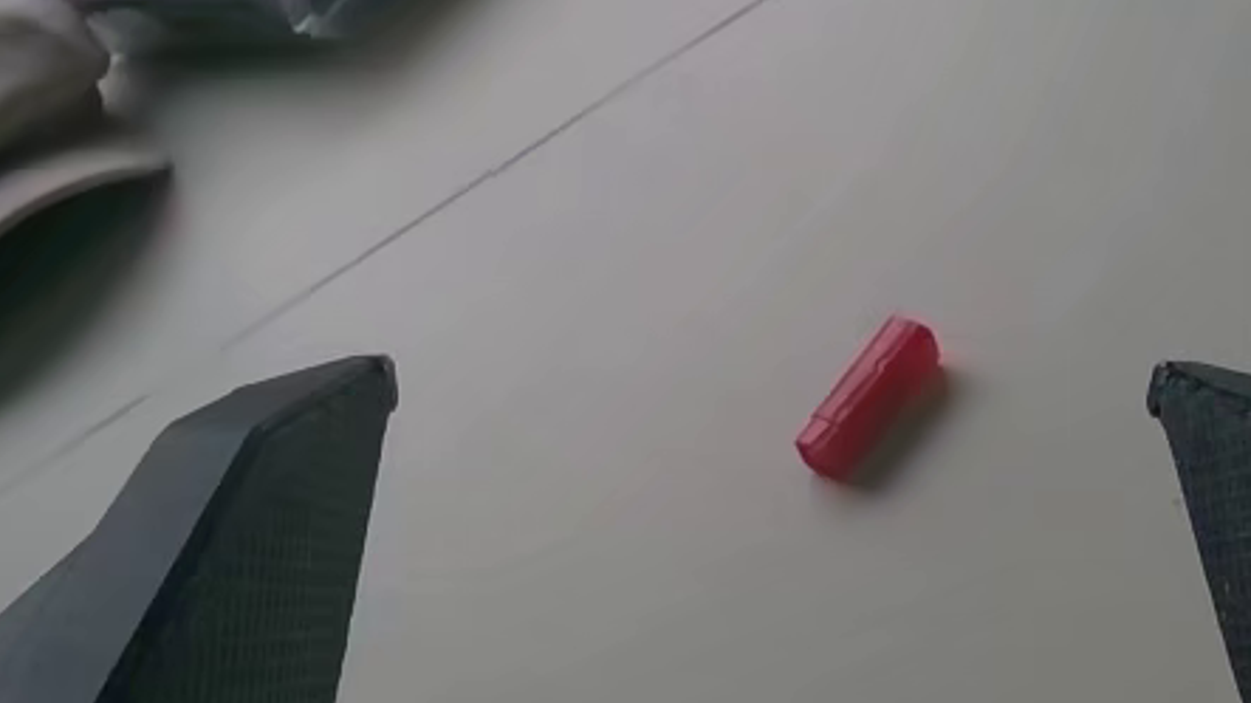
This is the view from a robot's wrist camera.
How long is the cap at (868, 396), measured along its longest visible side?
0.031 metres.
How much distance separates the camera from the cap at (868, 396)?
0.186 metres.
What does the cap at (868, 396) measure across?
0.013 metres.
